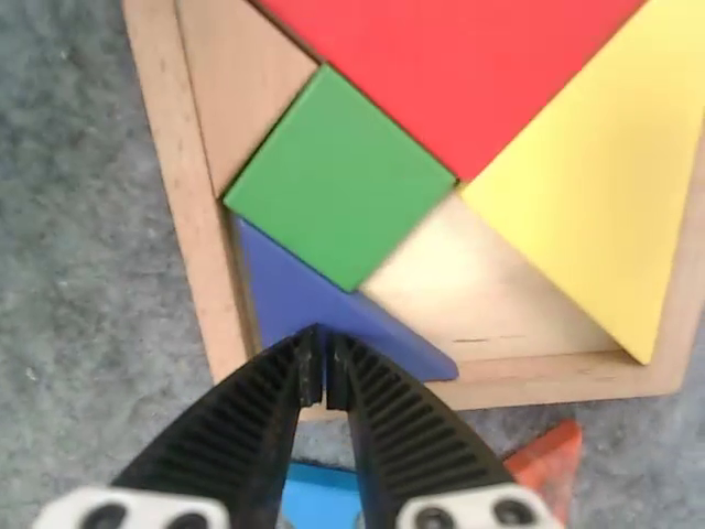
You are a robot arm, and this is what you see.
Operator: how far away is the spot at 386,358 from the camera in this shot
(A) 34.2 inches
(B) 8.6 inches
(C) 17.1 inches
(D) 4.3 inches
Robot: (D) 4.3 inches
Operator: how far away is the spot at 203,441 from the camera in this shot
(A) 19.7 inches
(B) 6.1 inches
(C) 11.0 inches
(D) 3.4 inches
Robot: (D) 3.4 inches
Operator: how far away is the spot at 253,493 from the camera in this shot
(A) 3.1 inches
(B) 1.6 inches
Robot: (A) 3.1 inches
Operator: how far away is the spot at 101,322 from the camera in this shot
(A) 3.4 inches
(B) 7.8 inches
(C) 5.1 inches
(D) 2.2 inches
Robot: (C) 5.1 inches
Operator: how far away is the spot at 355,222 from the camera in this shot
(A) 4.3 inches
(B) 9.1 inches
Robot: (A) 4.3 inches
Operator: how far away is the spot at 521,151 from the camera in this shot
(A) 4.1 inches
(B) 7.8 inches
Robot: (A) 4.1 inches
